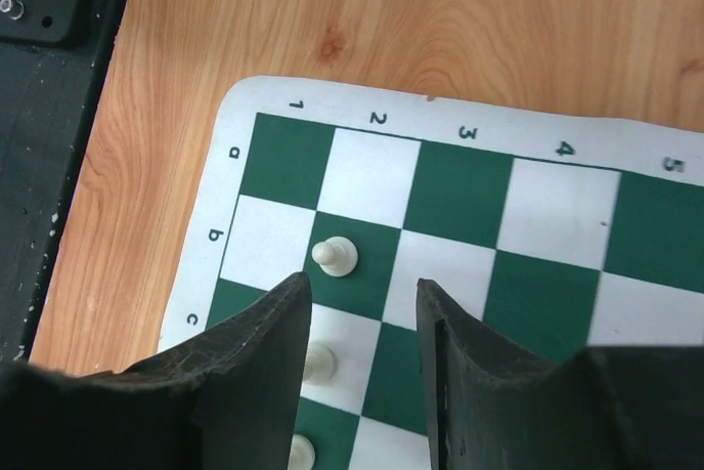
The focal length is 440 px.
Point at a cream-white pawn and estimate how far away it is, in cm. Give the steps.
Position in the image: (318, 369)
Opposite edges: (316, 384), (323, 345)
Span in the image = √((323 − 316)² + (384 − 345)²) = 40 px
Physical span ≈ 1.6 cm
Depth = focal length × physical span ÷ span in the image = 440 × 1.6 ÷ 40 = 17.6 cm
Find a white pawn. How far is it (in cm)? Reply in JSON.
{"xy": [334, 253], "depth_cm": 16.6}
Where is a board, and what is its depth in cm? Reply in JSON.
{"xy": [605, 230], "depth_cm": 15.8}
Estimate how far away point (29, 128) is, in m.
0.222
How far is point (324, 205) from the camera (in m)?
0.183
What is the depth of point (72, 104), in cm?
21.9
